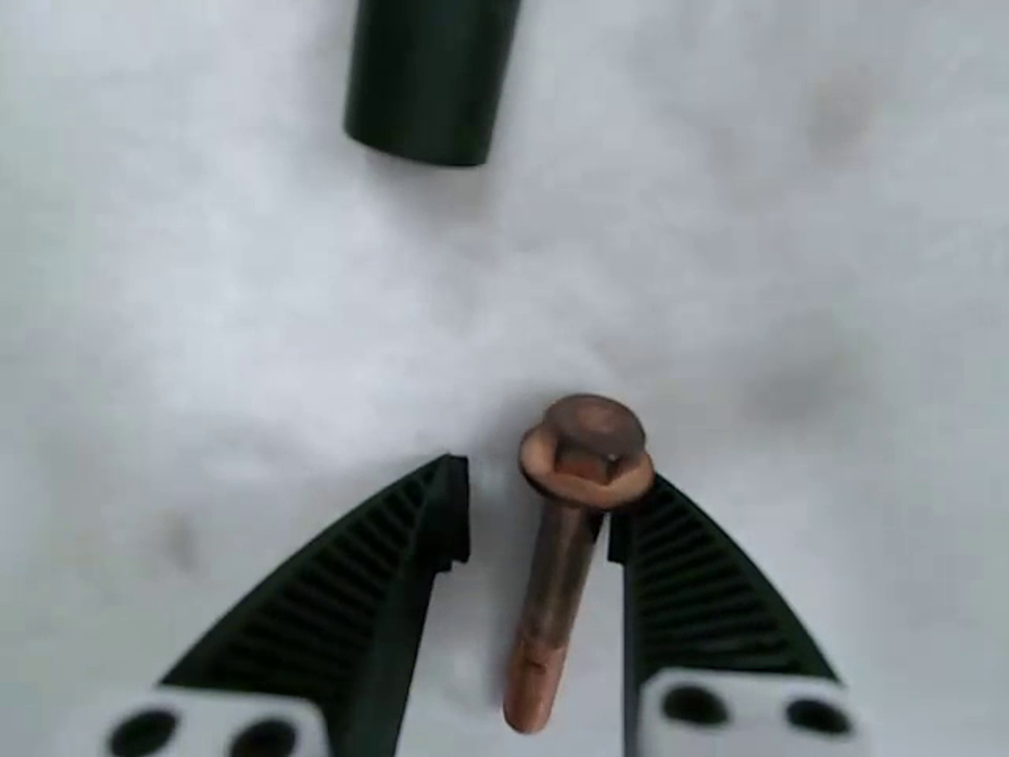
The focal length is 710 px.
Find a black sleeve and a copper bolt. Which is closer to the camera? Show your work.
Black sleeve: at (429, 81), depth ~ 7.7 cm
Copper bolt: at (568, 552), depth ~ 11.4 cm
Comparison: 7.7 < 11.4
Closer to the camera: black sleeve
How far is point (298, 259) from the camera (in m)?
0.103
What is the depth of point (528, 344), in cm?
11.1
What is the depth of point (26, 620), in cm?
13.2
